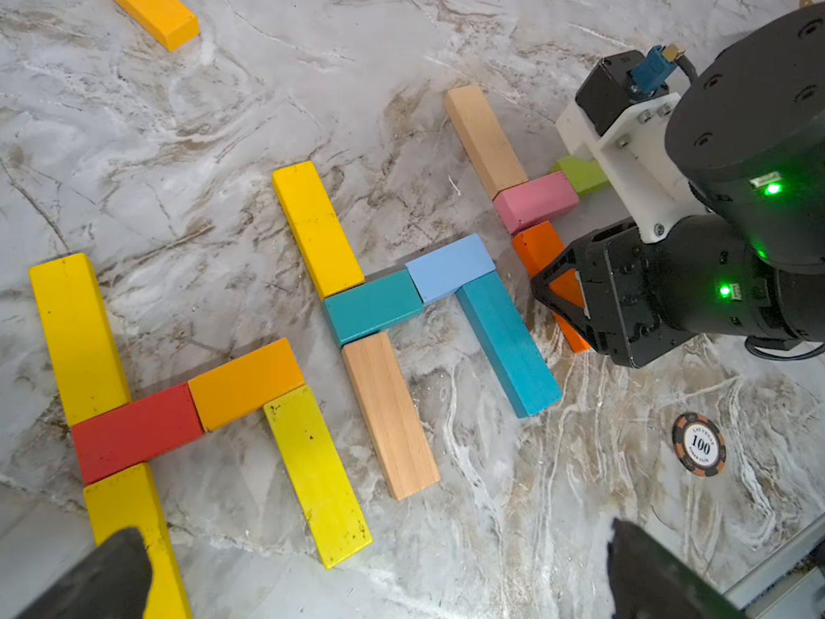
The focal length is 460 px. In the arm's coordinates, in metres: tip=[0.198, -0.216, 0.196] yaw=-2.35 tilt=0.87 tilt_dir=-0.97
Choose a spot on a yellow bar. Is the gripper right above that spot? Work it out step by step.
Yellow bar: pixel (322, 486)
Going straight down, the gripper lands at: (306, 511)
Error right in the picture ≈ 0.009 m
Error up in the picture ≈ 0.011 m
Picture right, in the arm's axes = (cos(yaw), sin(yaw)) = (cos(-2.35), sin(-2.35)) = (-0.703, -0.711)
Picture up, in the arm's axes = (-sin(yaw), cos(yaw)) = (0.711, -0.703)
Move = error right * picture right + error up * picture up = 0.009 * (-0.703, -0.711) + 0.011 * (0.711, -0.703) = (0.001, -0.014) m
Target = tip + move = (0.198, -0.216) + (0.001, -0.014) = (0.199, -0.230) m
Distance to move = sqrt(0.001^2 + (-0.014)^2) = 0.014 m
Lined up (within 0.02 m)? 0.014 < 0.02, so yes
